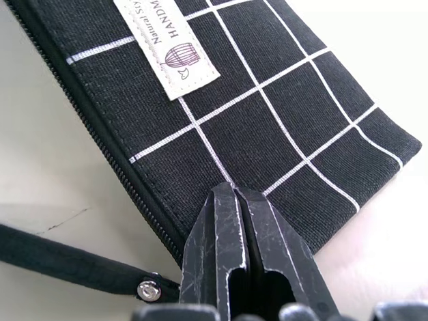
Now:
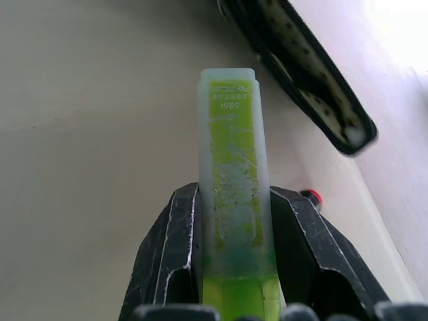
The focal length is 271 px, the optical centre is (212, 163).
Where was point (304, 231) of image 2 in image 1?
on the gripper
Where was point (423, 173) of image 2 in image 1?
out of view
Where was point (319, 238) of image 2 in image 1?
on the gripper
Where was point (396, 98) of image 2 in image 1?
out of view
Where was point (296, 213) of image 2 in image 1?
on the gripper
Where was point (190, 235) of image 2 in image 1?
on the gripper
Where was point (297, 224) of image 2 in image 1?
on the gripper
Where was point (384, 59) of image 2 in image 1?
out of view
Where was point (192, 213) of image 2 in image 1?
on the gripper
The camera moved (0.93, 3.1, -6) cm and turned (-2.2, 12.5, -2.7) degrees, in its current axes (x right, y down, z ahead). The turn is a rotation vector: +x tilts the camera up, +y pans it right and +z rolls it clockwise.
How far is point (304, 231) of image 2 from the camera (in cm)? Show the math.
In image 1: it moves with the camera, so can't triangulate
Depth ≈ 6.5 cm
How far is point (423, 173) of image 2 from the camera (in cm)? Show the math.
In image 1: out of view, so can't triangulate
Depth ≈ 28.8 cm
